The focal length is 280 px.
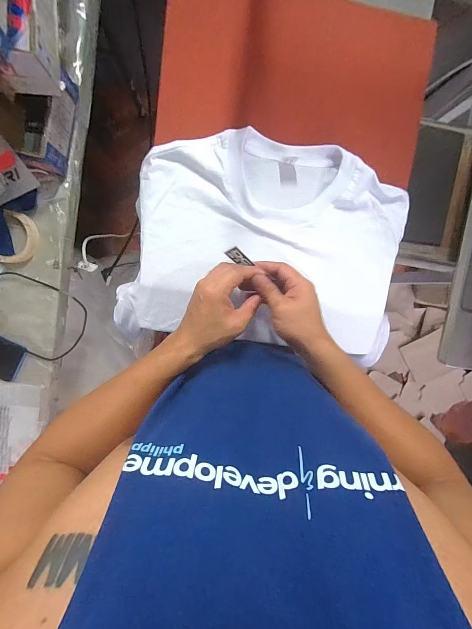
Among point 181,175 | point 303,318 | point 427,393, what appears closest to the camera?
point 303,318

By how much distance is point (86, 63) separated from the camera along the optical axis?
0.54m

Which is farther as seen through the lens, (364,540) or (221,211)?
(221,211)

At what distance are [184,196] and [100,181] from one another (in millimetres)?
1080

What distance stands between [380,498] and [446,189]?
649 millimetres

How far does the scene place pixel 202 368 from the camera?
38.6cm

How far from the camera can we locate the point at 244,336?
48.0 cm

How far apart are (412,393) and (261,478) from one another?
5.637ft

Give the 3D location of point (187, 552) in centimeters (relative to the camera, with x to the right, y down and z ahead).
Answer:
(-2.7, 13.4, 15.8)

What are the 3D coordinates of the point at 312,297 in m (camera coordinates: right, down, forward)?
(0.097, -0.022, 0.358)

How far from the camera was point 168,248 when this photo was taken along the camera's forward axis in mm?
438

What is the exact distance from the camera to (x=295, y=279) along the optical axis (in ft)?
1.21

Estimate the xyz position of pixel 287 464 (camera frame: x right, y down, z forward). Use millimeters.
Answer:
(40, 117, 218)

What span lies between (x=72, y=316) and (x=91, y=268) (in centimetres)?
20.8

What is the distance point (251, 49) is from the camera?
0.42 m

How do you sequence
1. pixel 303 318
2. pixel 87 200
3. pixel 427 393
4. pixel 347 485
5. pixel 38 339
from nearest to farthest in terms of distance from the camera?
pixel 347 485 → pixel 303 318 → pixel 38 339 → pixel 87 200 → pixel 427 393

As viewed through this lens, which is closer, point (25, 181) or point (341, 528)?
point (341, 528)

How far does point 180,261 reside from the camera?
0.45 metres

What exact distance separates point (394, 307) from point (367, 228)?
1203mm

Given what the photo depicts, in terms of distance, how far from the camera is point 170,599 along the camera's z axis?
0.459ft

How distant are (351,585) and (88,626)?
130 millimetres

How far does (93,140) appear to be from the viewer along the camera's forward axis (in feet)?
3.88
